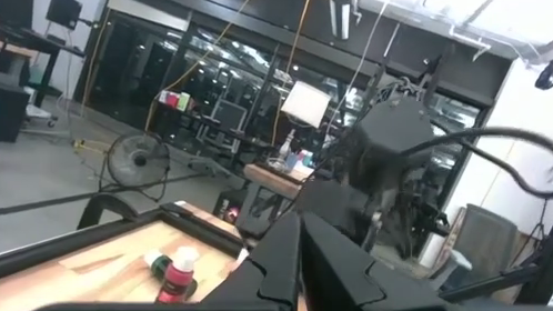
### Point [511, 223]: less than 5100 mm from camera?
Yep.

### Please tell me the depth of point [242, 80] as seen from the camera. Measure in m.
I'd estimate 3.962 m.

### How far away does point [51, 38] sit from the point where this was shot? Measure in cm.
I'd estimate 366.6 cm.

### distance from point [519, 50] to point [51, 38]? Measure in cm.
Estimated: 460.3 cm.

